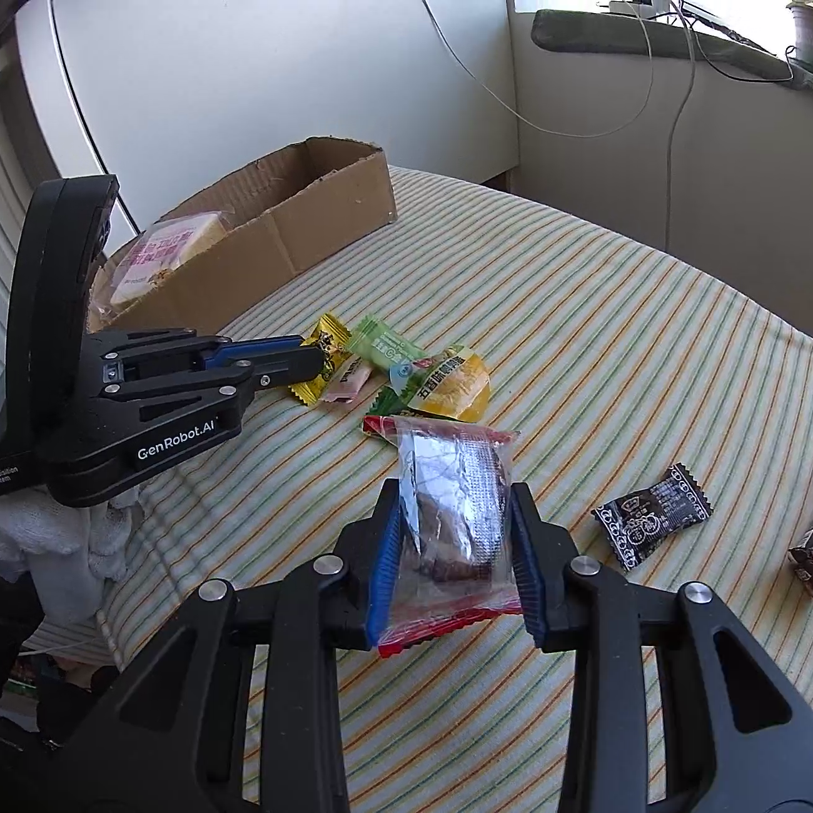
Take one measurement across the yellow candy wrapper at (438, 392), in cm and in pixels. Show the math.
Actual span ~ 4.0 cm
Opposite edges: (404, 405), (488, 375)
Span in pixels = sqrt((488 - 404)**2 + (405 - 375)**2) = 89 px
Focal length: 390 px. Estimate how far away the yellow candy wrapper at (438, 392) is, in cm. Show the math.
Distance from the camera = focal length * actual span / span in pixels = 390 * 4.0 / 89 = 17.5 cm
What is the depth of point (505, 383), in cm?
18.0
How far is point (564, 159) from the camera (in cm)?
54.5
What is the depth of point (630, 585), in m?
0.067
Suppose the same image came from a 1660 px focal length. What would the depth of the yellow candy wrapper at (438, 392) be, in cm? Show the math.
Distance from the camera = focal length * actual span / span in pixels = 1660 * 4.0 / 89 = 74.6 cm
